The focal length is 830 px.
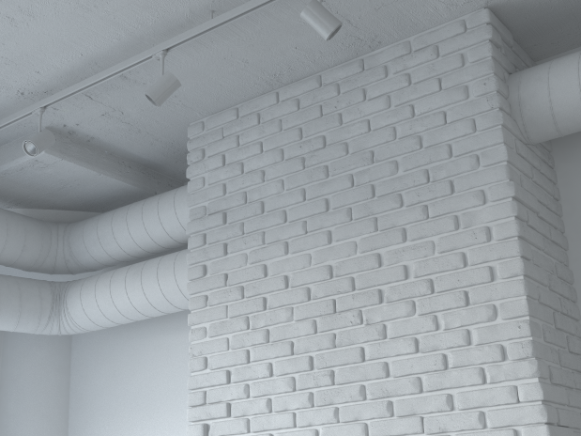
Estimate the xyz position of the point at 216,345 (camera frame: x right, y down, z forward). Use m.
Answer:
(-0.34, 0.59, 3.83)

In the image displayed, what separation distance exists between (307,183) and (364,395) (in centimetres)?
99

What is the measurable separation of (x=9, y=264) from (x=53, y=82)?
1.33 metres

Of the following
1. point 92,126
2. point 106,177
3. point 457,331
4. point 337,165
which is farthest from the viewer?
point 106,177

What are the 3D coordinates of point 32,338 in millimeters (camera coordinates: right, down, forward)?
(-1625, 759, 5228)

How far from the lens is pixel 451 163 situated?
3340 millimetres

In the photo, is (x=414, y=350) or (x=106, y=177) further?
(x=106, y=177)

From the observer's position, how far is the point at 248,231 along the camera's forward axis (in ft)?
12.7

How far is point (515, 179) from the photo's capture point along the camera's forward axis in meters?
3.23

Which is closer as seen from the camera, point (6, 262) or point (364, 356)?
point (364, 356)

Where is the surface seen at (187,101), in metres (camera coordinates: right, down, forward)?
(-0.51, -0.58, 4.09)

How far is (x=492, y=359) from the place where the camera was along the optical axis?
120 inches

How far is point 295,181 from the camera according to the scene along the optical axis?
12.4 ft

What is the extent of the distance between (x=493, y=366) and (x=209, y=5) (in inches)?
70.0

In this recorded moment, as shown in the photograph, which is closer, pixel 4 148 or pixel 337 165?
pixel 337 165

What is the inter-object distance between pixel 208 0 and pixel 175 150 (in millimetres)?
1455

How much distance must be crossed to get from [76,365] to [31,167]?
1.46 meters

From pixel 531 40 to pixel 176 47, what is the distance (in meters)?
1.57

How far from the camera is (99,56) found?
3.66 m

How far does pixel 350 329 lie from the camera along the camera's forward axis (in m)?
3.44

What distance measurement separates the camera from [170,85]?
11.2 feet

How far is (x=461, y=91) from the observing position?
3392 millimetres

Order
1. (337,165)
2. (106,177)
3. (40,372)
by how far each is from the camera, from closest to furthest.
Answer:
(337,165) < (106,177) < (40,372)
